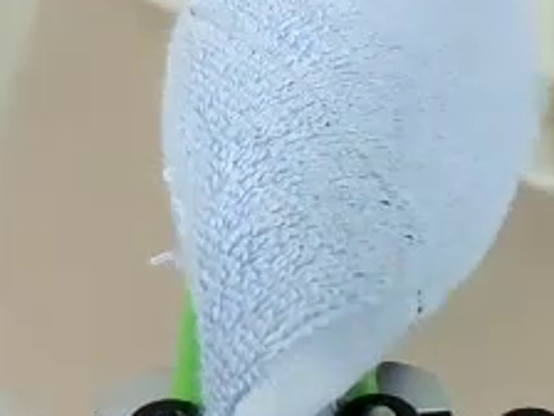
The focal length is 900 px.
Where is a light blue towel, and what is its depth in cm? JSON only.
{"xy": [354, 75], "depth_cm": 13.4}
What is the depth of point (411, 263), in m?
0.12
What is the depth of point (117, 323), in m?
0.59
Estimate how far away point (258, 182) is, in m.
0.13
